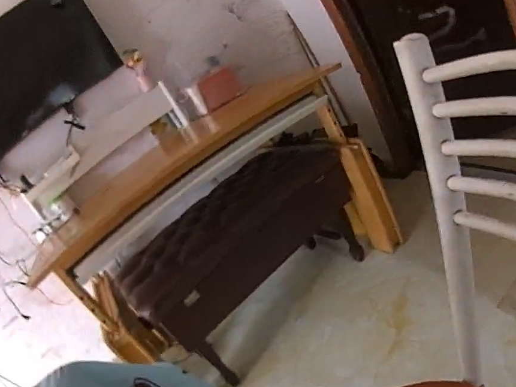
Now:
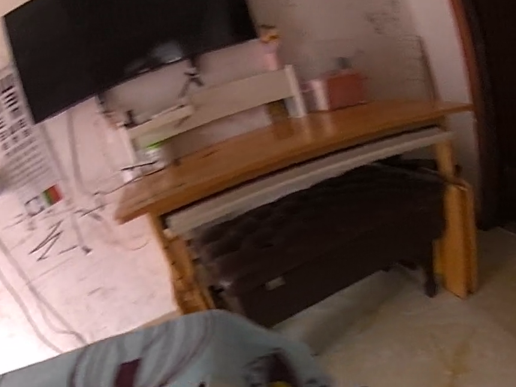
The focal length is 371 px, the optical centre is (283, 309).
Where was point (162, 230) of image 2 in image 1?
[74, 281]
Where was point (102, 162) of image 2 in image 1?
[15, 231]
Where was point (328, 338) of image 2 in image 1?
[269, 331]
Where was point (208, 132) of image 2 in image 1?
[103, 170]
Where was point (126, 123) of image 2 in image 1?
[22, 188]
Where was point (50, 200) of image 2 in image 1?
out of view
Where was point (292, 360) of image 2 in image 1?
[160, 384]
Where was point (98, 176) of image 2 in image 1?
[15, 245]
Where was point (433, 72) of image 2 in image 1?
[307, 41]
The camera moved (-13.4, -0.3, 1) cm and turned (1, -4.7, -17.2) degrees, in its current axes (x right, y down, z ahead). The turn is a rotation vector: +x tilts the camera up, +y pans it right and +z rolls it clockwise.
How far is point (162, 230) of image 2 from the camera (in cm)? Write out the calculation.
Same point in image 1: (74, 281)
Lens distortion: too large to triangulate
Estimated depth ≈ 92.4 cm
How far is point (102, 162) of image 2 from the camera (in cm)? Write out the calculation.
Same point in image 1: (15, 231)
Lens distortion: too large to triangulate
Estimated depth ≈ 128.2 cm
